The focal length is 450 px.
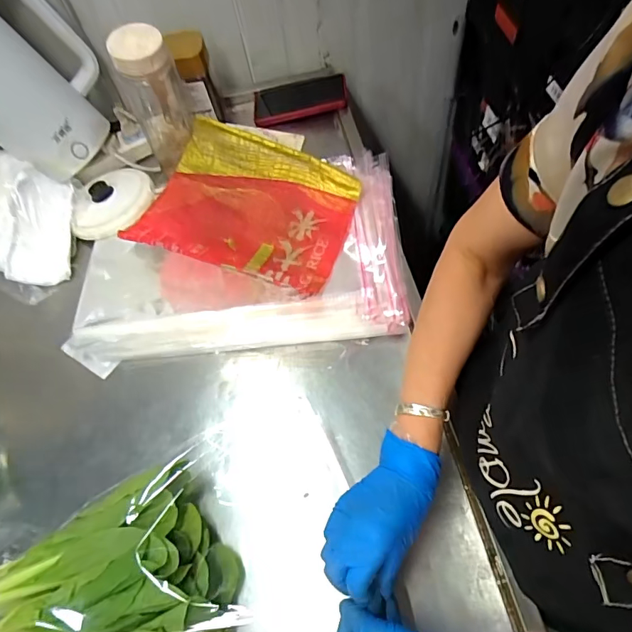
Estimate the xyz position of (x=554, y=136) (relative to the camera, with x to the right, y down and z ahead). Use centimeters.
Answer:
(15.8, -11.6, 30.2)

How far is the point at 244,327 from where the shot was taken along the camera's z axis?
612 millimetres

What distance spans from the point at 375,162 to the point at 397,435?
457 mm

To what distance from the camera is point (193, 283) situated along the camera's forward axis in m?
0.705

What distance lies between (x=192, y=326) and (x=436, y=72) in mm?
859

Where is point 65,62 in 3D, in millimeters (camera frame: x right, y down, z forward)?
(-403, -406, 832)

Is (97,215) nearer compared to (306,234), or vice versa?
(306,234)

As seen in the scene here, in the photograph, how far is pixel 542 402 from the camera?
259 mm

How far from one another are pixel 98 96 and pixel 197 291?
1.622ft

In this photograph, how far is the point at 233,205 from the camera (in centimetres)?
73.3

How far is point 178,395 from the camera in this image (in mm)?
601

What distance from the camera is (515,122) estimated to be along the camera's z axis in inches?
31.09

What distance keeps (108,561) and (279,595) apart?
0.557ft

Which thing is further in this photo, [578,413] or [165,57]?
[165,57]

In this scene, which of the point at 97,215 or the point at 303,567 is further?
the point at 97,215

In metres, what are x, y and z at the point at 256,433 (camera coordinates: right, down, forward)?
(-0.070, 0.145, 0.547)

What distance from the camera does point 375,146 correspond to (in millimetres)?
1173

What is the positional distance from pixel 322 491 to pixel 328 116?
0.664 m

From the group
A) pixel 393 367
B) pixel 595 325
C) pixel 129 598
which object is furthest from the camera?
pixel 393 367

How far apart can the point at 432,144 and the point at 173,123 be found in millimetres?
648

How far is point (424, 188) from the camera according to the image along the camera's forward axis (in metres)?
1.258

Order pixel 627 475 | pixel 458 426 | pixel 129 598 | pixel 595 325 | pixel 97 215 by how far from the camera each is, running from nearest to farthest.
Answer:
pixel 627 475, pixel 595 325, pixel 129 598, pixel 458 426, pixel 97 215

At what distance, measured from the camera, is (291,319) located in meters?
0.612
